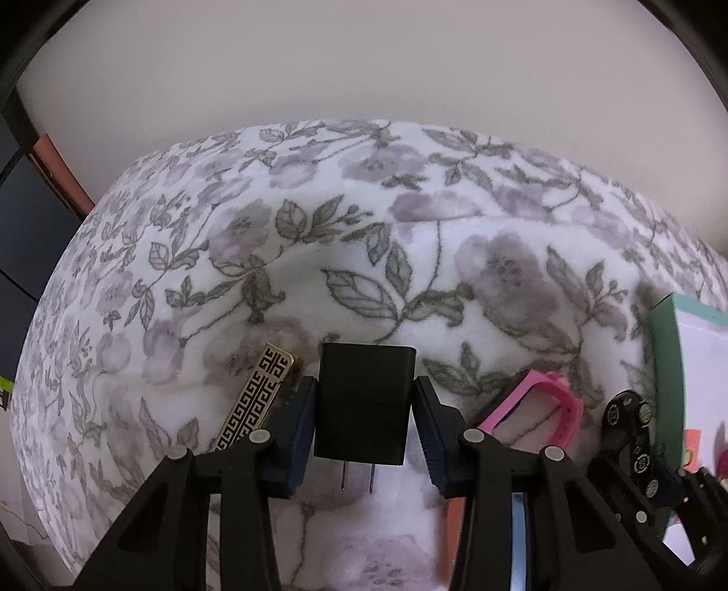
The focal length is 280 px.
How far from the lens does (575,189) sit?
0.184 m

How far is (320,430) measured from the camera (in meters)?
0.109

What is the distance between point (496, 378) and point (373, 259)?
102mm

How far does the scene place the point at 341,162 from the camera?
22.8 cm

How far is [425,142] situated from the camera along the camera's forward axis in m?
0.229

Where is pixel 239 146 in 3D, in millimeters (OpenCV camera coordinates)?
(-157, -211, 285)

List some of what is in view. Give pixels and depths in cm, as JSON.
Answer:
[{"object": "black wall charger", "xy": [364, 418], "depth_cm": 10.9}, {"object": "gold patterned bar", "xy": [255, 400], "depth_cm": 12.9}, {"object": "flowered blanket", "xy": [364, 254], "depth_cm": 17.7}]

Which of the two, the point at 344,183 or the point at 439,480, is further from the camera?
the point at 344,183

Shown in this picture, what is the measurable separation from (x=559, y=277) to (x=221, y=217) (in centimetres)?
27.4

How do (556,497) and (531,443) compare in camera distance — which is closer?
(556,497)

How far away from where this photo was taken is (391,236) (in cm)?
17.8

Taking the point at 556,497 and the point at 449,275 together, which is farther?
the point at 449,275

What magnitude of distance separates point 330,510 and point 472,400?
9.1cm

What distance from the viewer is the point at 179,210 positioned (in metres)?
0.242

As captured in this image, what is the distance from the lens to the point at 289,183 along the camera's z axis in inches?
8.84

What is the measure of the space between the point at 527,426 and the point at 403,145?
248mm

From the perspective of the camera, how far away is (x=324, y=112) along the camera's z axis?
285 mm

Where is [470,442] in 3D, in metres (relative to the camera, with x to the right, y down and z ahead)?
(0.032, 0.039, 0.072)
